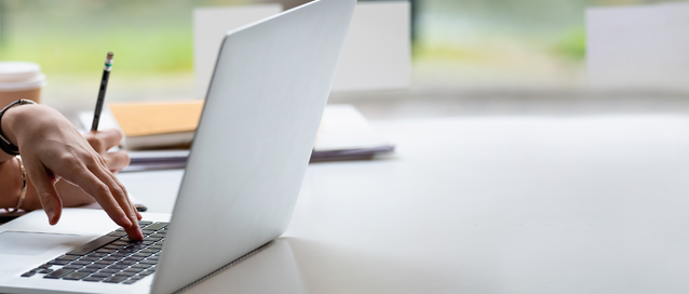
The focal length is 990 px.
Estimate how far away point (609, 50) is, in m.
2.036
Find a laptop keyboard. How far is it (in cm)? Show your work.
Location: (109, 258)
Endpoints: (22, 276), (162, 244)
Size in the image = sqrt((162 - 22)**2 + (276 - 244)**2) = 144 px
Actual size ~ 14.6 cm
Distance = focal length * actual size / size in the image = 990 * 14.6 / 144 = 100.4 cm
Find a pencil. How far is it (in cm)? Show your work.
Location: (102, 92)
Endpoints: (93, 131), (110, 52)
Size in the image = sqrt((110 - 93)**2 + (131 - 52)**2) = 81 px
Actual size ~ 10.9 cm
Distance = focal length * actual size / size in the image = 990 * 10.9 / 81 = 133.2 cm
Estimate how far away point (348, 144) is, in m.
1.592
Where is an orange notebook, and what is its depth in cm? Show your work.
Location: (157, 123)
Endpoints: (119, 123), (198, 121)
Size in the image = sqrt((198 - 119)**2 + (123 - 121)**2) = 79 px
Actual size ~ 12.7 cm
Distance = focal length * actual size / size in the image = 990 * 12.7 / 79 = 159.2 cm
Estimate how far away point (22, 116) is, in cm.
112.8
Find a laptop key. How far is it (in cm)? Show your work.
Location: (92, 245)
Endpoints: (67, 254), (117, 237)
Size in the image = sqrt((117 - 67)**2 + (254 - 237)**2) = 53 px
Actual size ~ 5.6 cm
Distance = focal length * actual size / size in the image = 990 * 5.6 / 53 = 104.6 cm
